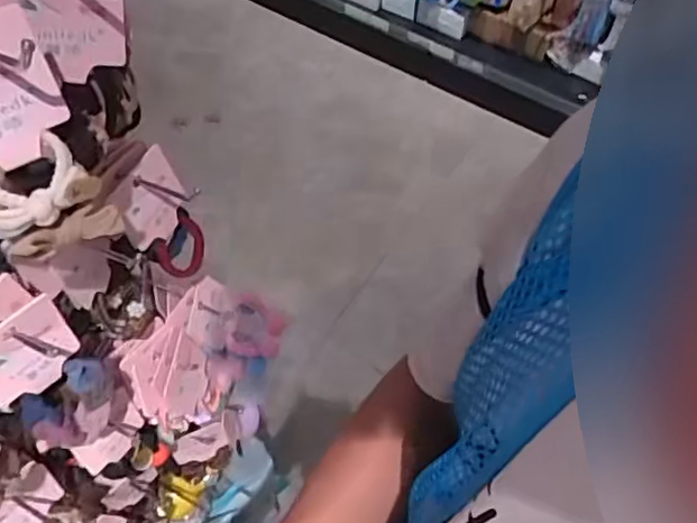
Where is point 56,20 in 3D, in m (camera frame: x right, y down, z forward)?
(-0.134, -0.110, 0.291)

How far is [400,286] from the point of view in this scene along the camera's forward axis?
169.8 centimetres

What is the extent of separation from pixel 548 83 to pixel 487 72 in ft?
0.68

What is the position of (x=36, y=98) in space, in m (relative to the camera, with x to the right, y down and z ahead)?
(-0.133, -0.070, 0.270)

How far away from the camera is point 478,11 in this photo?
6.951ft

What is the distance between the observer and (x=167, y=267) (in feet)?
1.51

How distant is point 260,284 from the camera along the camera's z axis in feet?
6.07

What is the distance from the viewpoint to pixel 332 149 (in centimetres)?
220.3

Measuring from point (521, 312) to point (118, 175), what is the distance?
0.26 meters

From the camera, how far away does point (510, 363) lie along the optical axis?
33.0cm

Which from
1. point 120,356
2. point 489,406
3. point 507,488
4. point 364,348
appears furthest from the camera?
point 364,348

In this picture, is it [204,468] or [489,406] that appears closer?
[489,406]

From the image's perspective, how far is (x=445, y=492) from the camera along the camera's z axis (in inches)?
15.01

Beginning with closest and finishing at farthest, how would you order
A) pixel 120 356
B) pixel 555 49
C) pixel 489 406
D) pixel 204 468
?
1. pixel 489 406
2. pixel 120 356
3. pixel 204 468
4. pixel 555 49

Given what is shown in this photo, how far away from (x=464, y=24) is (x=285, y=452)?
4.905 ft

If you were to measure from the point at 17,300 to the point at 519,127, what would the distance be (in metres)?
2.07

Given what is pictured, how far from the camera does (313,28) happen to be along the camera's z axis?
2427 mm

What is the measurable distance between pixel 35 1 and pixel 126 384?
297mm

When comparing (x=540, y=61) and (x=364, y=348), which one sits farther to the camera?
(x=540, y=61)

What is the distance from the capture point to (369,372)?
1.67 meters

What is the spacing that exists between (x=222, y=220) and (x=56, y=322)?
5.739 ft

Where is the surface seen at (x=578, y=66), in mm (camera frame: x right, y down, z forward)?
(744, -630, 2086)

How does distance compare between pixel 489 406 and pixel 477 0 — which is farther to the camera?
pixel 477 0
